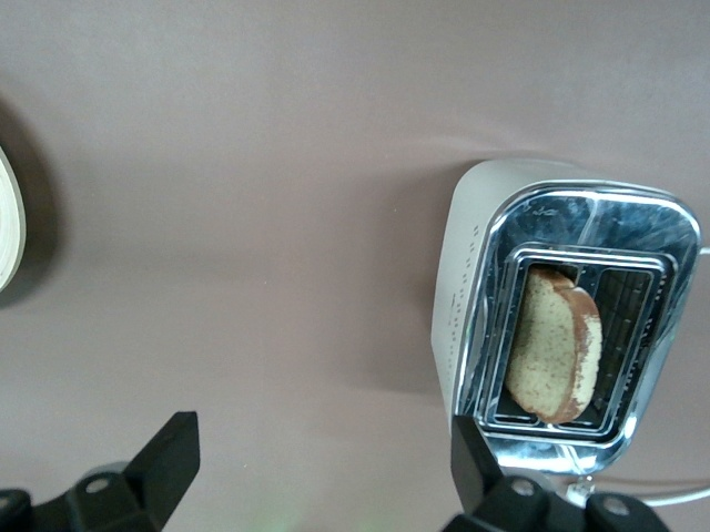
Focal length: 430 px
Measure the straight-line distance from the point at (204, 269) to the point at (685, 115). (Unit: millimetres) 539
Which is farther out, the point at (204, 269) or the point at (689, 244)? point at (204, 269)
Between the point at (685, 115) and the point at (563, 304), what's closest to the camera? point at (563, 304)
